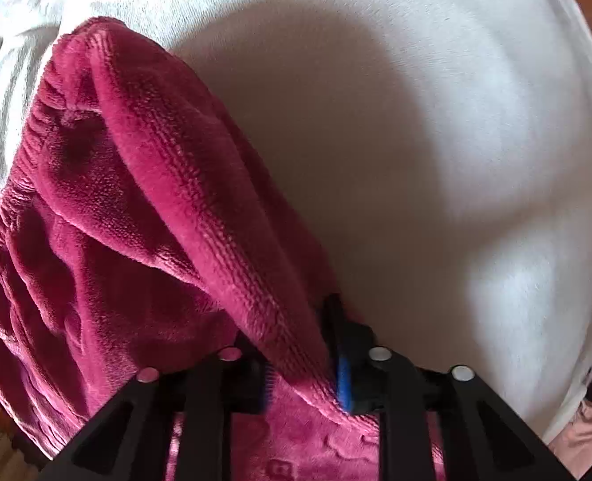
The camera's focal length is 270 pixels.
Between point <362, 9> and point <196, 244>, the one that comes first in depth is point <196, 244>.
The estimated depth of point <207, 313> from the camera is thirteen centimetres.
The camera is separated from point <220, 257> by eight centimetres.
